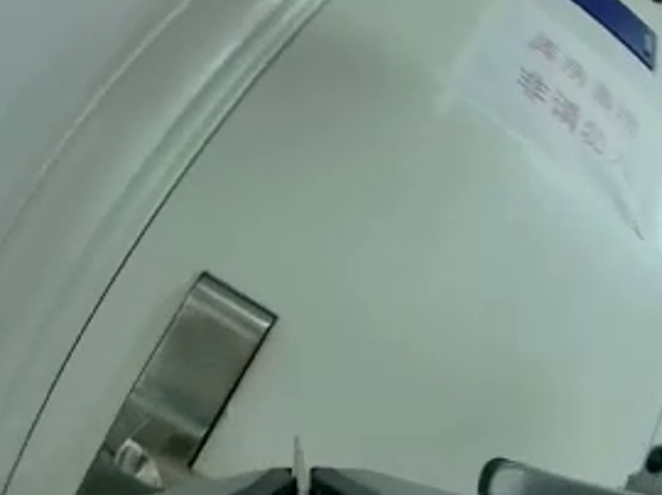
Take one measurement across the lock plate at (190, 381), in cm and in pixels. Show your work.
Actual span ≈ 6.9 cm
Edge pixels: (131, 390), (210, 435)
Span in the image = √((210 − 131)² + (435 − 390)²) = 91 px
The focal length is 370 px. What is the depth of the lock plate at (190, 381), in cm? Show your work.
Depth = focal length × actual span ÷ span in the image = 370 × 6.9 ÷ 91 = 28.1 cm
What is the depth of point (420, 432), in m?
0.29
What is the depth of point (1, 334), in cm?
25.2
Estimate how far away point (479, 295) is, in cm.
30.5
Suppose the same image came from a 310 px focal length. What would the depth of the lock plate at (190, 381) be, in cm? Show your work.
Depth = focal length × actual span ÷ span in the image = 310 × 6.9 ÷ 91 = 23.5 cm
